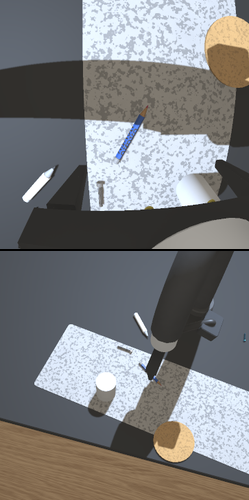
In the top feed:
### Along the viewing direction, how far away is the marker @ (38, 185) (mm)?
267 mm

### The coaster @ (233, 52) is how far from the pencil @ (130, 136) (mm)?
188 mm

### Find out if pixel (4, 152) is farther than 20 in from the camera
no

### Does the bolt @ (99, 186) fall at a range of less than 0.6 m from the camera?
yes

